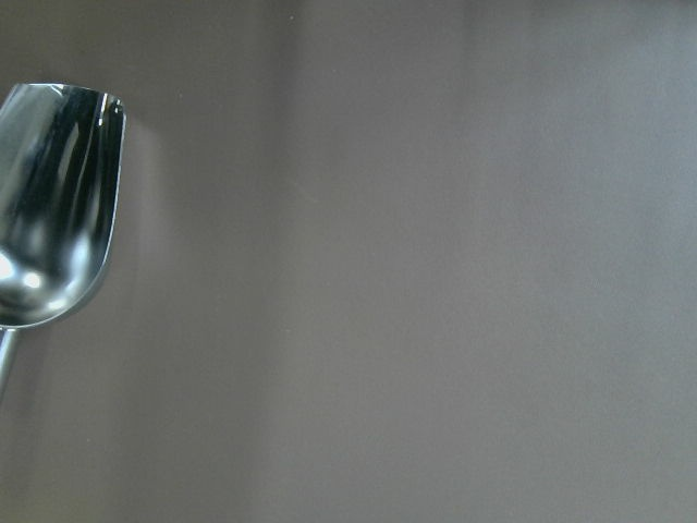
The spot at pixel <17, 315> is how far from the camera?
Answer: Approx. 29.7 centimetres.
How far does the spot at pixel <219, 46> lie from the point of view of this shot?
Answer: Approx. 31.0 centimetres.
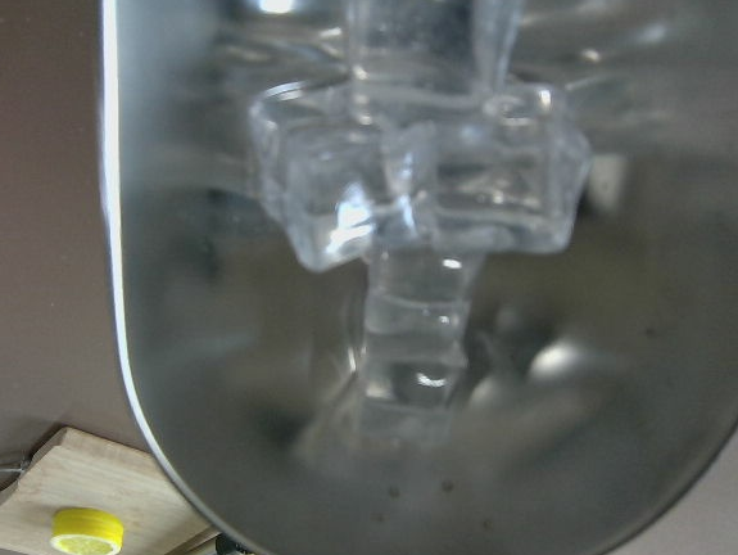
The spot at pixel <176, 256> is how far from the camera?
Answer: Approx. 20.5 centimetres.
How far does the spot at pixel <139, 296> lie from the point of view of this shot?
Answer: Approx. 19.3 centimetres.
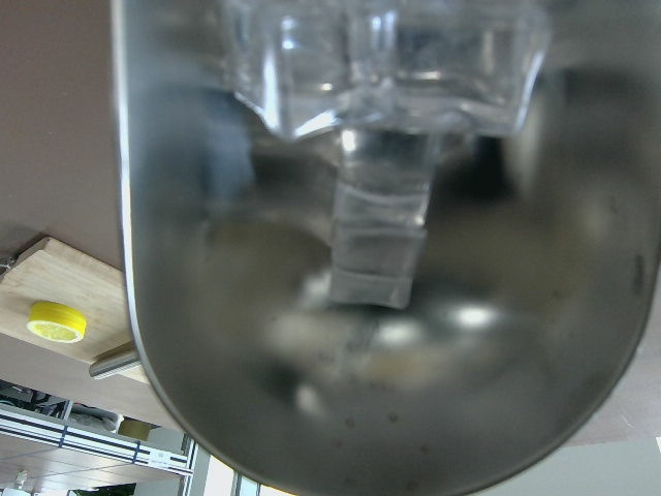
The spot at pixel <619, 35> is how far from the camera?
Answer: Approx. 21.1 centimetres.
How far does the spot at pixel <40, 112> lie from the point of view of this shot?
Answer: Approx. 32.6 centimetres.
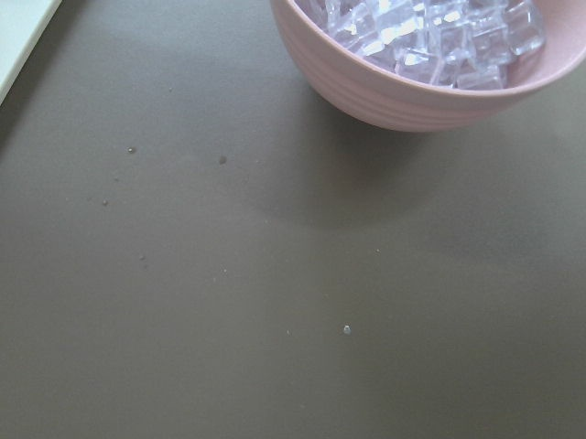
The spot at pixel <571, 250> is how far from the camera?
Answer: Approx. 31.8 centimetres.
How far does the spot at pixel <441, 419> lie from the point of view of this shot?
Answer: Approx. 26.9 centimetres.
